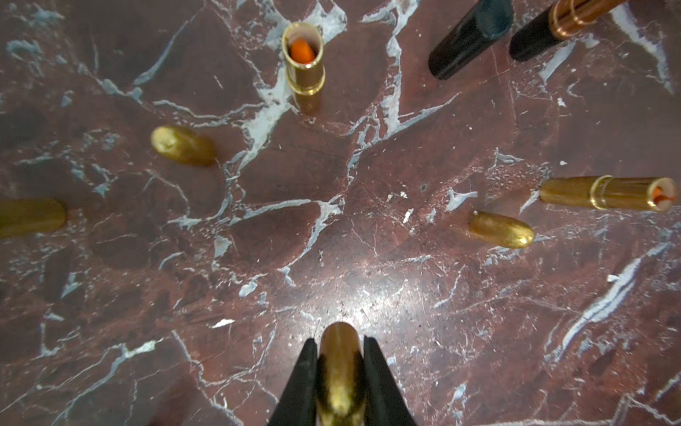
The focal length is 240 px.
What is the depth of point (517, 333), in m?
0.188
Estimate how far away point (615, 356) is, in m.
0.201
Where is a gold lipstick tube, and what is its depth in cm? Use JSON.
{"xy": [601, 192], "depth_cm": 14.0}
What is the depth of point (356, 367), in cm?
7.6
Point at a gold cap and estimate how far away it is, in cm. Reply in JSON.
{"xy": [500, 229], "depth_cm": 15.0}
